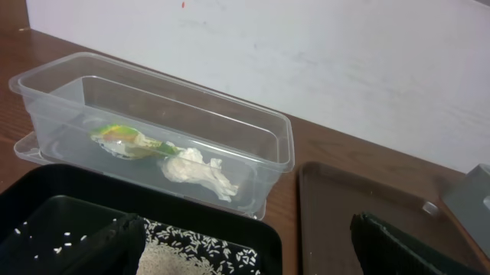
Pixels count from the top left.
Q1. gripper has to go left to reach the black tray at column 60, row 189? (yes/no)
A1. yes

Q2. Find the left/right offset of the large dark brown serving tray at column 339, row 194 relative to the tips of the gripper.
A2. right 15.9cm

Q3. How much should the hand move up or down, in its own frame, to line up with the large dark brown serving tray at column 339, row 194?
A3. down 20.2cm

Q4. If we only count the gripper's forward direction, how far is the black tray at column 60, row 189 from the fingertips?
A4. about 14.4cm

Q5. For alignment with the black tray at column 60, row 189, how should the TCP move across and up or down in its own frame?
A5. left 20.3cm, down 9.7cm

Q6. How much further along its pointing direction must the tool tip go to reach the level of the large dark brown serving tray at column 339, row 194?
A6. about 26.9cm

